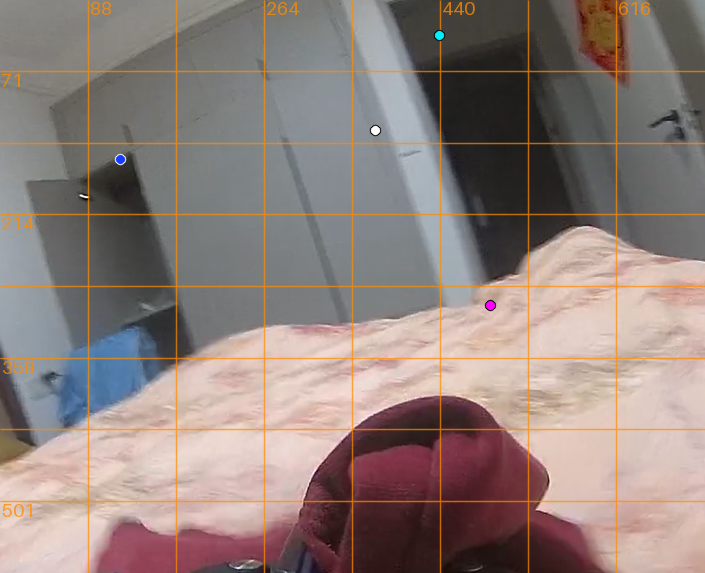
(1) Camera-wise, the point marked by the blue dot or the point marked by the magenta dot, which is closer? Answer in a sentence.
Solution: In this photo, of the point marked by the blue dot and the point marked by the magenta dot, the one closer to the camera is the point marked by the magenta dot.
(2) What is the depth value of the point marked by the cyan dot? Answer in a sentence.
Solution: The camera is separated from the point marked by the cyan dot by 3.85m.
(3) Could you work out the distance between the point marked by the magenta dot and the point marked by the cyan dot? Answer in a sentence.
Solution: The Euclidean distance from the point marked by the magenta dot to the point marked by the cyan dot measures 3.12m.
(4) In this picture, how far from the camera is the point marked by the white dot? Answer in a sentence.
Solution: The scene depth at the point marked by the white dot is 2.90m.
